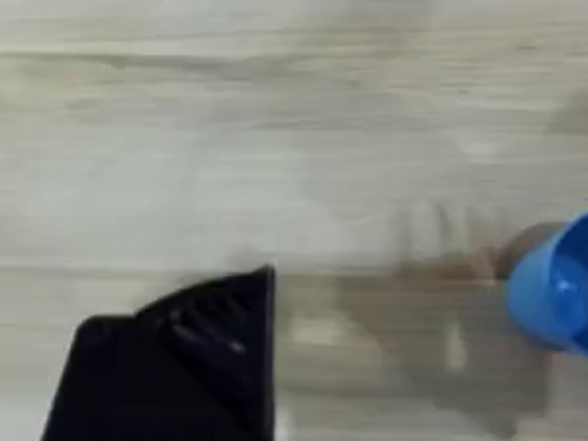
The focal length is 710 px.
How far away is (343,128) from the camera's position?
458 mm

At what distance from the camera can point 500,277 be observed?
439mm

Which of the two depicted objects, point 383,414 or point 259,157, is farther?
point 259,157

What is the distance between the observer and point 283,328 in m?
0.44

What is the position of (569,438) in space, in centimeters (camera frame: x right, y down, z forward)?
(16.3, 12.9, 42.2)

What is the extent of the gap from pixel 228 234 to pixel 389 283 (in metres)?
0.10

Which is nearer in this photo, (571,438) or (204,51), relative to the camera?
(571,438)

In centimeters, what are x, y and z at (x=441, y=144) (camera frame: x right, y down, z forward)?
(9.3, -4.8, 45.4)

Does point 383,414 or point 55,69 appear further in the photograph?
point 55,69

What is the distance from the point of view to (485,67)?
46.2 cm

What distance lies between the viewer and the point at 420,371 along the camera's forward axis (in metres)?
0.43

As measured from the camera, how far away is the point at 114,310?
0.44 metres

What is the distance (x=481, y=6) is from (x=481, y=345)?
0.713ft

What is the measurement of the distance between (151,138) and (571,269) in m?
0.27

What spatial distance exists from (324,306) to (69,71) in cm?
22.8

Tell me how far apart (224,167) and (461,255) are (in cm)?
15.8

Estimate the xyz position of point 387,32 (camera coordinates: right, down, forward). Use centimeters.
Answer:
(6.0, -12.2, 46.8)

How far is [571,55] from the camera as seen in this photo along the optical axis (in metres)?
0.46

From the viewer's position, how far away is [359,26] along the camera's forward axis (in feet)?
1.54

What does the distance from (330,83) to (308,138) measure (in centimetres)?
3.9

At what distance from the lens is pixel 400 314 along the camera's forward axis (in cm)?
43.7
